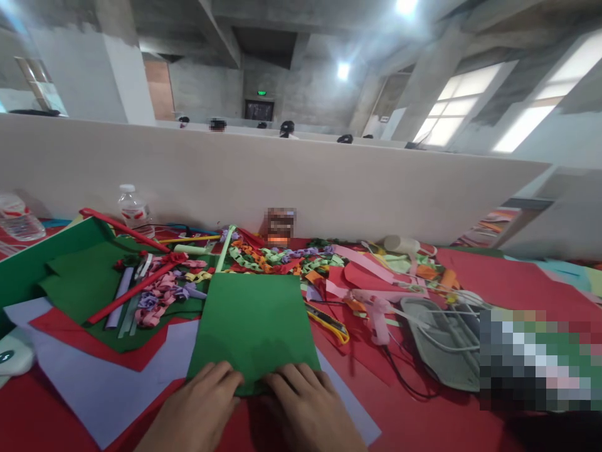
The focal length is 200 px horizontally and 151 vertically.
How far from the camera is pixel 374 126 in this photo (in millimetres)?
5425

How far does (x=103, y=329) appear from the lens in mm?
293

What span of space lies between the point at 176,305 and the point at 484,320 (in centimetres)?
85.1

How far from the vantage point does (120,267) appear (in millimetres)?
398

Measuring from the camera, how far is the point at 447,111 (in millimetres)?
4546

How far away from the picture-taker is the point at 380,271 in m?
0.621

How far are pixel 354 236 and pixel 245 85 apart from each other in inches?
236.86

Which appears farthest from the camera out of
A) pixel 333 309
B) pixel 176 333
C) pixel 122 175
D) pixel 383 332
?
pixel 122 175

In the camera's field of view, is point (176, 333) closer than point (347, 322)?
Yes

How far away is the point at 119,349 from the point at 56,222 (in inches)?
25.19

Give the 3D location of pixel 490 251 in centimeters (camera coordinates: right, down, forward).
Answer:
(65.4, 11.7, 84.3)

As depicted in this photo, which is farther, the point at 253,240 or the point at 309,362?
the point at 253,240

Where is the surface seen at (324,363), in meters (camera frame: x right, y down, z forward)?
(0.034, 0.308, 0.352)

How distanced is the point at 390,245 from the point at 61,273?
2.888 feet

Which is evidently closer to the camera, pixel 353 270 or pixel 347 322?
pixel 347 322

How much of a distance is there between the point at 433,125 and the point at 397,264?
5.496 m

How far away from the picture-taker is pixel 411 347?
1.384 feet

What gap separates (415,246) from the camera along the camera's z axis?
717mm

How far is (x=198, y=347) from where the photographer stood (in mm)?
315

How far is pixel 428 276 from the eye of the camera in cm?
62.8

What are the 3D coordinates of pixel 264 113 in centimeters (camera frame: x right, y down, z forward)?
(-110.0, -422.4, 543.7)

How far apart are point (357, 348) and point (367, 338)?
0.113 ft

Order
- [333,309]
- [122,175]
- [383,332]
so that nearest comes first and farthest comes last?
[383,332] → [333,309] → [122,175]
